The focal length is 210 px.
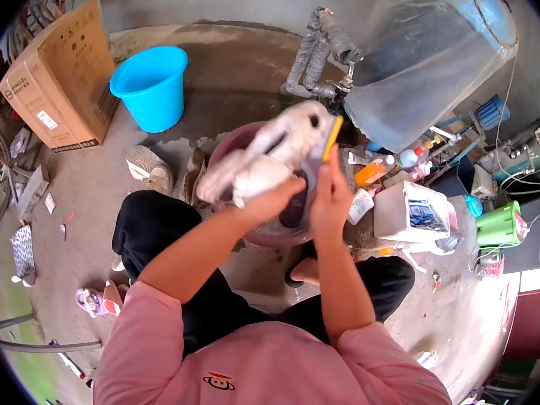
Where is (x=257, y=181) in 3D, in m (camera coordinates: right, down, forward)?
(-0.014, -0.024, 0.232)

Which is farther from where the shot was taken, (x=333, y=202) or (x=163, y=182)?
(x=163, y=182)

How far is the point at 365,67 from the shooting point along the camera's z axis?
52.4 cm

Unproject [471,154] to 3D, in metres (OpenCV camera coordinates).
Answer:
(2.520, -0.578, 1.602)

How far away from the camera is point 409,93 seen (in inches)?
17.09

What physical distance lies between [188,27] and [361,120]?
4.634ft

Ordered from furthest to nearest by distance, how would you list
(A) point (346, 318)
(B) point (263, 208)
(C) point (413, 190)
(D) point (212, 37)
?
(D) point (212, 37)
(C) point (413, 190)
(A) point (346, 318)
(B) point (263, 208)

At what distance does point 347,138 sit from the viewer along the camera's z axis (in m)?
1.05

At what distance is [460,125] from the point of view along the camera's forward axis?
1539 millimetres

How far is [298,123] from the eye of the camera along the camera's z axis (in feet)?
0.78

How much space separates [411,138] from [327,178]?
1.747ft

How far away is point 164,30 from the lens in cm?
98.9

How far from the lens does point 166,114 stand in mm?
724

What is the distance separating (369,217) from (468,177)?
0.82 m

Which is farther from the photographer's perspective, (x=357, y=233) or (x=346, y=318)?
(x=357, y=233)

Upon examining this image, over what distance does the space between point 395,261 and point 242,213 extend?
1.498 feet

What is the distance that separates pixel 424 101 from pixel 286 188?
1.753ft

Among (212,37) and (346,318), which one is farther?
(212,37)

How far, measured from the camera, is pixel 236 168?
0.24 metres

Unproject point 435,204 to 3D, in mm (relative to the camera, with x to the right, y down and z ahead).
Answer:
(628, 15, 600)

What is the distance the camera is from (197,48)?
3.450 feet

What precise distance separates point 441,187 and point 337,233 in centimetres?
112.6

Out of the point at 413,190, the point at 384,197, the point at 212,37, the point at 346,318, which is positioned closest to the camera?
the point at 346,318
